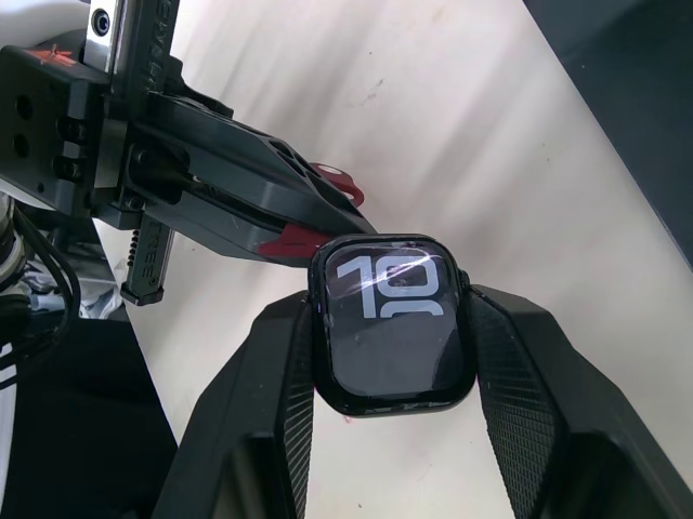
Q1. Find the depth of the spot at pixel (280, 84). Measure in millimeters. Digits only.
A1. 230

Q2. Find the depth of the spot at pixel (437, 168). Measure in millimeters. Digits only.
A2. 158

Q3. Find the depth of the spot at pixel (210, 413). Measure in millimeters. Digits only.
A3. 62

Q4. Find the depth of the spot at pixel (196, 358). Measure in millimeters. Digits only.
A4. 231

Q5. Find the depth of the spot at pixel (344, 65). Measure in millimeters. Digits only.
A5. 200

